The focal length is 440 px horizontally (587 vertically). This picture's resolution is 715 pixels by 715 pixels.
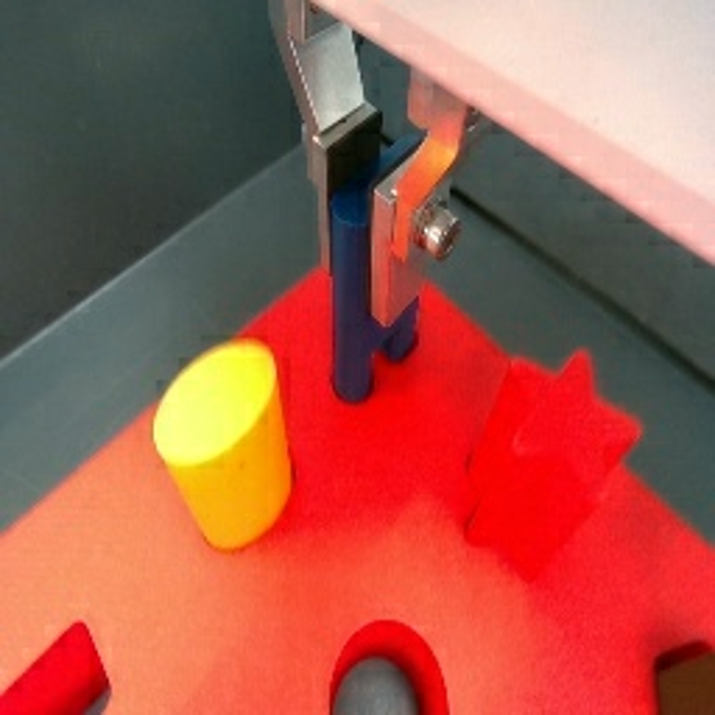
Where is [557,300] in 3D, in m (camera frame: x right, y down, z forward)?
(0.130, -0.027, 0.271)

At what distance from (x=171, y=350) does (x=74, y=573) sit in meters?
0.120

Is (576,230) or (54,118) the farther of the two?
(576,230)

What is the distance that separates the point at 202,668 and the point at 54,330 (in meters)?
0.195

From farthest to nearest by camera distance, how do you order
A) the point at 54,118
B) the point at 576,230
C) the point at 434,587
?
the point at 576,230 > the point at 54,118 > the point at 434,587

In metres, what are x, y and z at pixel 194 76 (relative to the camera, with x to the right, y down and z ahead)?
(-0.097, -0.131, 0.270)

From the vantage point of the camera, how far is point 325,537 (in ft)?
0.488

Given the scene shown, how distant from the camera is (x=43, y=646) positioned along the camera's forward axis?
0.132m

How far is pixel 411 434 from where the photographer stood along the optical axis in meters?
0.168

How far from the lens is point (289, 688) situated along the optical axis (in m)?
0.128

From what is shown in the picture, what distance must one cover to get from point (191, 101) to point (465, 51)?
0.808 ft

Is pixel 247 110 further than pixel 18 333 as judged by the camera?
Yes

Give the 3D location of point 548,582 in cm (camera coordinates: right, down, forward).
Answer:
(6.6, 5.6, 14.4)

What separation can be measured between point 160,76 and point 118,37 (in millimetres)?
26

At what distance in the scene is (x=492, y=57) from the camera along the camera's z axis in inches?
2.81

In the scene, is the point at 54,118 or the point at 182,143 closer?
the point at 54,118

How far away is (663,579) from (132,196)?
29.7 cm

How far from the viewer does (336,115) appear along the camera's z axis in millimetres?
124

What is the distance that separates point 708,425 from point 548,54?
239 mm

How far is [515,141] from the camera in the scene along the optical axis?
29.0 cm

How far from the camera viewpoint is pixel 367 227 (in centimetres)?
12.4

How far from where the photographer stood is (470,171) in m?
0.307

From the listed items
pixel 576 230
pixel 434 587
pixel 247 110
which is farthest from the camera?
pixel 247 110
